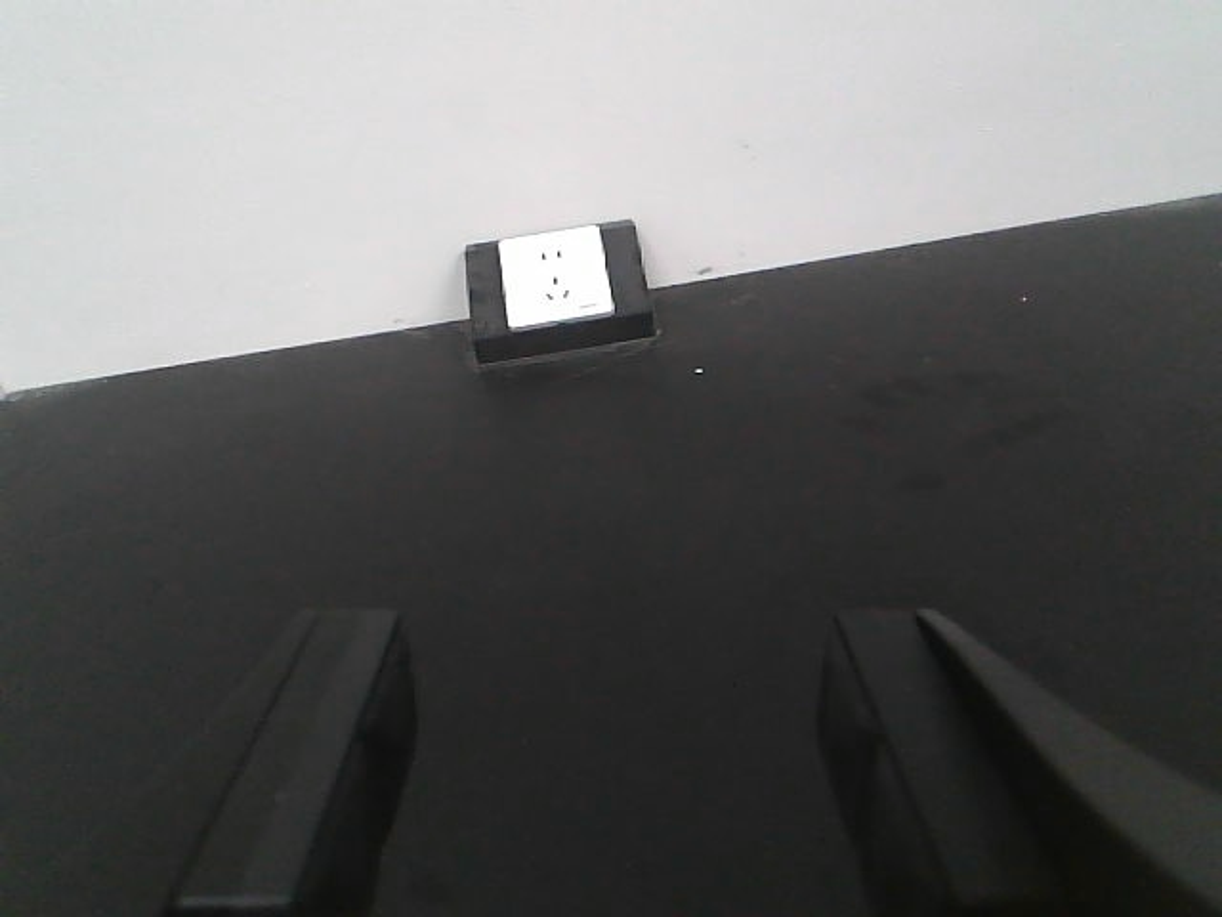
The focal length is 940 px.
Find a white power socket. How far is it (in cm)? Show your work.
Pixel: (554, 272)
Endpoints: (502, 286), (606, 269)
Size in pixels = sqrt((606 - 502)**2 + (286 - 269)**2) = 105 px
True size ~ 8.5 cm
Distance from the camera = focal length * true size / size in pixels = 940 * 8.5 / 105 = 76.1 cm
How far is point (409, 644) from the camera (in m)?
0.513
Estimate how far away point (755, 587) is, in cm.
51.5
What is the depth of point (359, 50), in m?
0.703
